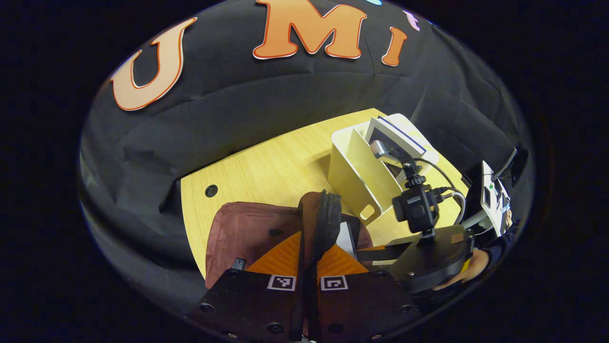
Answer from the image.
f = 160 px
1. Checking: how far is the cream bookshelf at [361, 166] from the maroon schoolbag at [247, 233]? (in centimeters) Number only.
37.8
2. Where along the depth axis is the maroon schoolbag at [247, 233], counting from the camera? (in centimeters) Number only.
30.2
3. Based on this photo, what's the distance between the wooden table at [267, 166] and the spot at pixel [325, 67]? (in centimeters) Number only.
44.7
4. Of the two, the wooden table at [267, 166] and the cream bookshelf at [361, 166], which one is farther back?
wooden table
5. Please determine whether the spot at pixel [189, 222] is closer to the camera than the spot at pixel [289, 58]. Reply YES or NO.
NO
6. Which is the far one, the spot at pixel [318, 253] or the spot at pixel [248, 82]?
spot at pixel [248, 82]
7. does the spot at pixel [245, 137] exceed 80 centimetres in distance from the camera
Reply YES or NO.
NO
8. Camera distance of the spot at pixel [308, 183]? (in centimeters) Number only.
49.9
